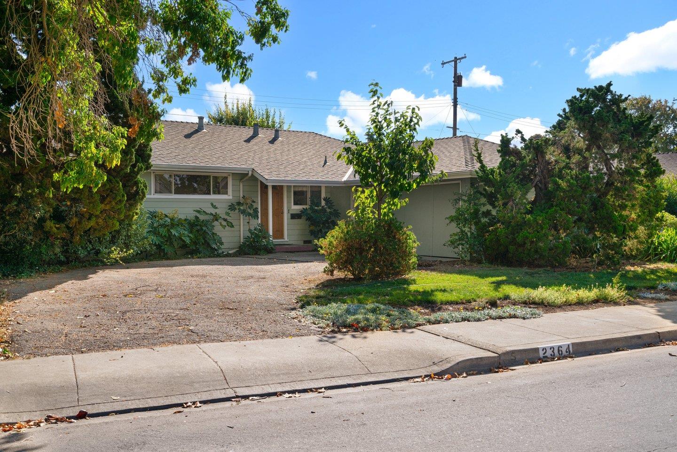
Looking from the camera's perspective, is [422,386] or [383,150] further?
[383,150]

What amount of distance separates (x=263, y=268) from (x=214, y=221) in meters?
5.05

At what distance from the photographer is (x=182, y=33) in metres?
9.65

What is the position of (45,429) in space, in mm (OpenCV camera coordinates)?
(-2498, 1733, 4945)

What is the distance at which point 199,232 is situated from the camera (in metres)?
18.8

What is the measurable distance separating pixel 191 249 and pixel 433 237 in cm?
799

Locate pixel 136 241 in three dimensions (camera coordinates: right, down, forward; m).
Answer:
(-5.45, 0.41, 15.62)

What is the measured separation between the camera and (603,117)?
15359 millimetres

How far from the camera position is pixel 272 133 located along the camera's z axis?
83.8ft

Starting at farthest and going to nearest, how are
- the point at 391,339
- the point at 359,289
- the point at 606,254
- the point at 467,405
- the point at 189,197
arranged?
the point at 189,197 → the point at 606,254 → the point at 359,289 → the point at 391,339 → the point at 467,405

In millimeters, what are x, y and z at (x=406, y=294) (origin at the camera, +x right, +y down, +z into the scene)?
(1276, 1284, 10820)

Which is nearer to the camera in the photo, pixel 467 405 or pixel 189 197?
pixel 467 405

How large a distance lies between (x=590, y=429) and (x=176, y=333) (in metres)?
5.33

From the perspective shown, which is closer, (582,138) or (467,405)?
(467,405)

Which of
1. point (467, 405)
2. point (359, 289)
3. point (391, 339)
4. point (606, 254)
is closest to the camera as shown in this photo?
point (467, 405)

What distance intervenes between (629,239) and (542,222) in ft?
11.2

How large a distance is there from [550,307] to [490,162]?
9347mm

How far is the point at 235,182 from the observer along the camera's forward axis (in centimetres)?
2059

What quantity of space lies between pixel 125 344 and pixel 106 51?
4.89 m

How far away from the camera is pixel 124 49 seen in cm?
824

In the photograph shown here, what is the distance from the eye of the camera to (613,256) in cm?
1534

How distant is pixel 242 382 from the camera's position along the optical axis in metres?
6.18

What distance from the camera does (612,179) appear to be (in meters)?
15.8
